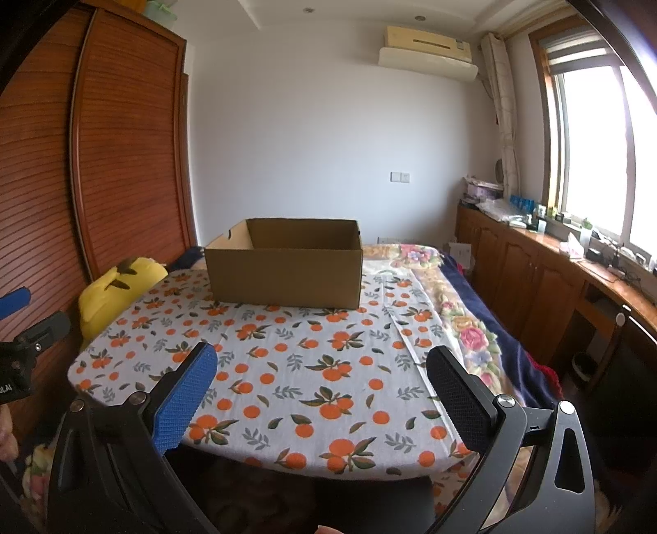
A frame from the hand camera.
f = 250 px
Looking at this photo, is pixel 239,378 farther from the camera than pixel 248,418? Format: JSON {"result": true}
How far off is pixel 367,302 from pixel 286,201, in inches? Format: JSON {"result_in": 73.5}
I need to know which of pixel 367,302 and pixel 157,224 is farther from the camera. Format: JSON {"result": "pixel 157,224"}
